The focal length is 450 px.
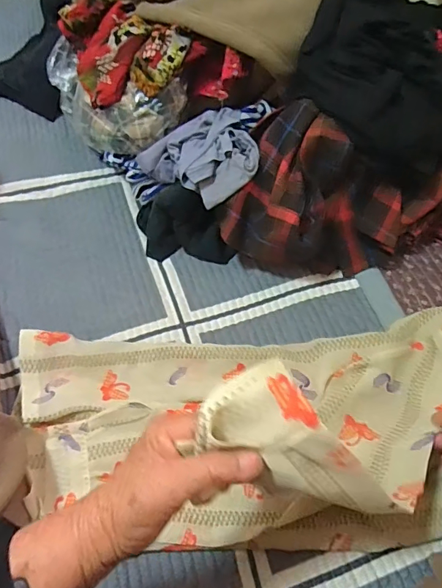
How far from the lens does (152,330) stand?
1.997ft

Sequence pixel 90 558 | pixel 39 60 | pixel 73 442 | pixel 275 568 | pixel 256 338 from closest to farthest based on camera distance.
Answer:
pixel 90 558 → pixel 275 568 → pixel 73 442 → pixel 256 338 → pixel 39 60

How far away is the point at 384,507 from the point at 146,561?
0.872 ft

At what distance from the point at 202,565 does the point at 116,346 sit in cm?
27.4

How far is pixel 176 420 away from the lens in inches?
12.27

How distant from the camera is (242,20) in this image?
0.608 metres

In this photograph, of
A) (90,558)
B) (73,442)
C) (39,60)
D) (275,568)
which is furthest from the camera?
(39,60)

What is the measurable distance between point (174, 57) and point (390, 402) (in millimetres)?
532

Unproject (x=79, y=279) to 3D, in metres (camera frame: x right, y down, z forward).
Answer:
(-0.207, -0.021, 0.653)

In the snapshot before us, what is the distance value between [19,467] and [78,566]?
0.217 metres

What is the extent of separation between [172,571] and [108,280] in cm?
37.9

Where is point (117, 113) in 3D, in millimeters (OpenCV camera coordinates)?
(-155, -271, 670)

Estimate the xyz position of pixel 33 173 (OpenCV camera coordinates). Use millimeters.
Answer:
(-324, -208, 770)

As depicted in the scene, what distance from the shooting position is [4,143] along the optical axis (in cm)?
80.3

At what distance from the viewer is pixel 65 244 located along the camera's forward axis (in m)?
0.689

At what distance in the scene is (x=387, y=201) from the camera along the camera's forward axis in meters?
0.617

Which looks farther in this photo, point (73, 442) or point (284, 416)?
point (73, 442)

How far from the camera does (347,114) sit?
0.563m

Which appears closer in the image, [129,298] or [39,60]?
[129,298]

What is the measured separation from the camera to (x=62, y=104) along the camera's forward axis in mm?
792

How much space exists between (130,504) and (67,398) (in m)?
0.307

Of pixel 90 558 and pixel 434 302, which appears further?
pixel 434 302

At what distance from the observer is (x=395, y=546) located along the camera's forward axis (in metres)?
0.459
